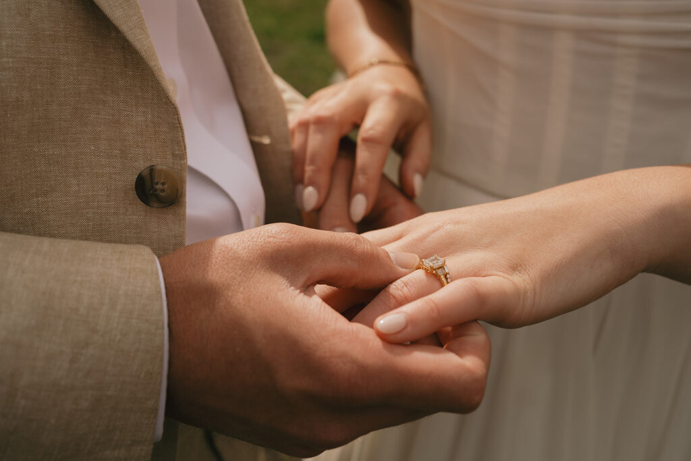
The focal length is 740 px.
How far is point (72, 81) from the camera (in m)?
0.34
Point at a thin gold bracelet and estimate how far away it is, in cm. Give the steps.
Location: (386, 63)
Edge pixels: (348, 74), (416, 67)
Span in pixels = sqrt((416 - 348)^2 + (74 - 67)^2) = 68 px
Real span: about 5.1 cm
Distance = focal length * real span / span in pixels = 740 * 5.1 / 68 = 55.5 cm
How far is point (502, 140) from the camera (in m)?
0.50
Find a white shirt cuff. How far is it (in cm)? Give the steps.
Location: (166, 353)
Edge pixels: (157, 258), (159, 440)
Span in pixels = sqrt((159 - 157)^2 + (440 - 258)^2) = 182 px
Real span: about 8.0 cm
Distance = focal length * real span / span in pixels = 740 * 8.0 / 182 = 32.5 cm
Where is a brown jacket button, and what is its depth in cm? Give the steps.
Location: (157, 185)
Edge pixels: (137, 179), (178, 193)
Span in pixels = sqrt((178 - 137)^2 + (193 - 179)^2) = 43 px
Real span: about 2.1 cm
Distance = focal length * real span / span in pixels = 740 * 2.1 / 43 = 36.1 cm
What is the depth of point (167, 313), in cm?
33.1
